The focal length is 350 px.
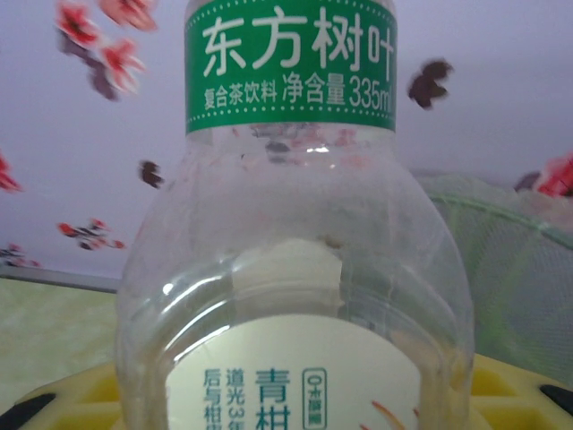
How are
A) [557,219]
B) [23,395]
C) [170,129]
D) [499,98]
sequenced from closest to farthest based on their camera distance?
1. [557,219]
2. [499,98]
3. [170,129]
4. [23,395]

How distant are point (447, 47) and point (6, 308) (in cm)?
73.9

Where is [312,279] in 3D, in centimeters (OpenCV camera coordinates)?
(0.4, 1.1, 6.3)

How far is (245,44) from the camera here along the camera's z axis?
0.233 feet

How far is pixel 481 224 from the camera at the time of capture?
24.2 cm

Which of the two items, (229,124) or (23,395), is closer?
(229,124)

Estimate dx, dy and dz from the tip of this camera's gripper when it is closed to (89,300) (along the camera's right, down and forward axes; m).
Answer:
(-0.336, 0.105, 0.485)

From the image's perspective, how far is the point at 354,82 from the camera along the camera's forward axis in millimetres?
74

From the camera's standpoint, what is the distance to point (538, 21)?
248mm

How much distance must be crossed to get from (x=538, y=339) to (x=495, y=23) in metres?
0.231

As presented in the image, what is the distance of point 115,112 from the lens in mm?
387

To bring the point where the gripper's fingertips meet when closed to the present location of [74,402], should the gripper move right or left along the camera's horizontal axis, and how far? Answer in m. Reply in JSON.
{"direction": "left", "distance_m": 0.040}

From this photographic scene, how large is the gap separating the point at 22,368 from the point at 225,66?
619 millimetres

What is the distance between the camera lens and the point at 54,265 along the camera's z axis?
0.649 meters

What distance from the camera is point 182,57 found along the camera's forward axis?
32.8 cm

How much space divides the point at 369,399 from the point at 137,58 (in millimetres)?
375

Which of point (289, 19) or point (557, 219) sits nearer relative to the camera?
point (289, 19)

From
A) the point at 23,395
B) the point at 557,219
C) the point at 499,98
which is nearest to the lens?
the point at 557,219

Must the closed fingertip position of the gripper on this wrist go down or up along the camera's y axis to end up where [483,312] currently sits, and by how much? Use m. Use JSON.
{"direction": "down", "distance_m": 0.041}

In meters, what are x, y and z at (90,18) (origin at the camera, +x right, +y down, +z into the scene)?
(-0.185, -0.184, 0.322)

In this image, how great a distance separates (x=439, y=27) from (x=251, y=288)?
284mm

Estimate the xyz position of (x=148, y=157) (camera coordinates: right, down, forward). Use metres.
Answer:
(-0.170, -0.070, 0.420)

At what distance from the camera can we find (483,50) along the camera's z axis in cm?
26.8

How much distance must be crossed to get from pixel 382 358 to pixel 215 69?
0.065m

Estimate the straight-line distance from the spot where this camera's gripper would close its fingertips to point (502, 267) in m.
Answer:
0.214

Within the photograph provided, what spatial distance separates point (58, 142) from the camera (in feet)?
1.435

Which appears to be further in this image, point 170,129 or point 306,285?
point 170,129
